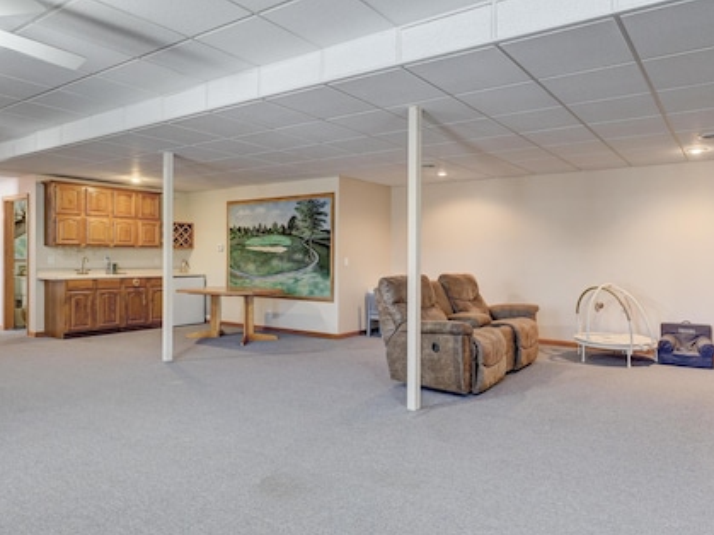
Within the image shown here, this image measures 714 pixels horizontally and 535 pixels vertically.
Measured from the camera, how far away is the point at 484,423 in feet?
12.7

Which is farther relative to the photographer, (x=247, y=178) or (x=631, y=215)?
(x=247, y=178)

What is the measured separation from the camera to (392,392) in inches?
192

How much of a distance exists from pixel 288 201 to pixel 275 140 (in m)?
2.97

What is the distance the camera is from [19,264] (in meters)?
9.49

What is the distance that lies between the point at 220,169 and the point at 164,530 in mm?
6146

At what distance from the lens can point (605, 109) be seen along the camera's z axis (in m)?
4.26

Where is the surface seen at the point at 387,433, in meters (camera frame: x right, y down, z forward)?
(0.23, 1.19, 3.73)

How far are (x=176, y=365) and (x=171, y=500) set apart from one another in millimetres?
3715

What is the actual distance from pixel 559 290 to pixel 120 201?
7547 millimetres

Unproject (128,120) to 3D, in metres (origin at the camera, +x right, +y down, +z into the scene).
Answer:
(-2.24, -1.47, 5.62)

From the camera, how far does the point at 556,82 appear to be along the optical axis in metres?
3.69

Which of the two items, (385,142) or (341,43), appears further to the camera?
(385,142)

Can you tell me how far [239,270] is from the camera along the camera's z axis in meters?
9.76

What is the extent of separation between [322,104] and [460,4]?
66.8 inches

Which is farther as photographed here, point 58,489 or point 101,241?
point 101,241

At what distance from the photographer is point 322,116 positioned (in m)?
4.92

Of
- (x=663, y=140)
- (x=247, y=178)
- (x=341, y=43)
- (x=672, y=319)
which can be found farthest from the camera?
(x=247, y=178)

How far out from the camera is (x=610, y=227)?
6.81 metres

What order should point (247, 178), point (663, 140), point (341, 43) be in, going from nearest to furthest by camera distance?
point (341, 43), point (663, 140), point (247, 178)

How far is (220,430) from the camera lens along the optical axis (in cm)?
393

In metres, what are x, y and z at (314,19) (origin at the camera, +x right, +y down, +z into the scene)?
(-0.25, -1.59, 3.44)

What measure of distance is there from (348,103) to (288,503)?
312 centimetres
